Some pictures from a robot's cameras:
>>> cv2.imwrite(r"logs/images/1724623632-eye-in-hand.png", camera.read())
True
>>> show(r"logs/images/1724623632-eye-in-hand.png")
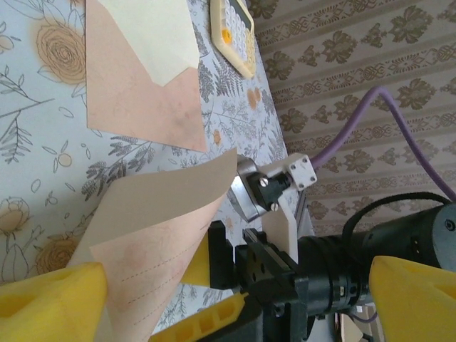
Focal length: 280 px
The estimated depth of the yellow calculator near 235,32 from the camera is 43.2 centimeters.
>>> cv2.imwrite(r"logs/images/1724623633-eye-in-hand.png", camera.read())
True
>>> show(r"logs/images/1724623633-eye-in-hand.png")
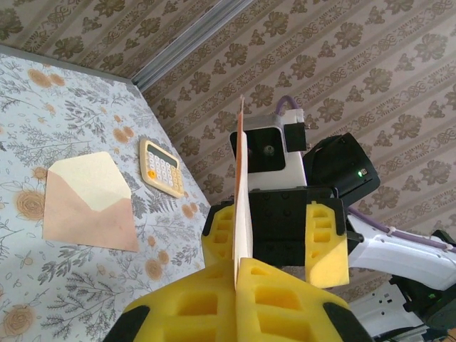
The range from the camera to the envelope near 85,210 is 43.6 centimeters.
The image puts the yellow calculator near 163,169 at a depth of 65.6 centimeters.
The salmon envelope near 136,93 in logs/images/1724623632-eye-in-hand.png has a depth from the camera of 25.6 centimeters.
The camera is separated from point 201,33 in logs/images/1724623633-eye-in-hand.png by 80.7 centimeters.
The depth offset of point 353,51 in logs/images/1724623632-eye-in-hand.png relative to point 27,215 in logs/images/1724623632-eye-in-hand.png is 43.6 centimeters.
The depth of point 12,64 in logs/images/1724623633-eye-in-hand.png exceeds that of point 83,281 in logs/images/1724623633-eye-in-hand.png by 9.7 centimeters.
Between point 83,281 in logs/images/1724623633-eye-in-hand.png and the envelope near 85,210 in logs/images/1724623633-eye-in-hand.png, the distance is 11.3 centimeters.
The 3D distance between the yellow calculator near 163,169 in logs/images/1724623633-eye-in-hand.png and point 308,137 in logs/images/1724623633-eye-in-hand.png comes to 41.3 centimeters.
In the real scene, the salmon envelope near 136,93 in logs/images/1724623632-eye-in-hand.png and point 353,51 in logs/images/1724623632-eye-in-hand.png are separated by 52.9 centimeters, point to point.
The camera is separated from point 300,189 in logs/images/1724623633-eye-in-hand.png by 22.4 centimeters.
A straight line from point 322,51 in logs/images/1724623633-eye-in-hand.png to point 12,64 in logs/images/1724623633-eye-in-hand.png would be 69.4 centimeters long.
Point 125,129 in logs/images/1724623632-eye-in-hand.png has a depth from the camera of 23.8 centimeters.
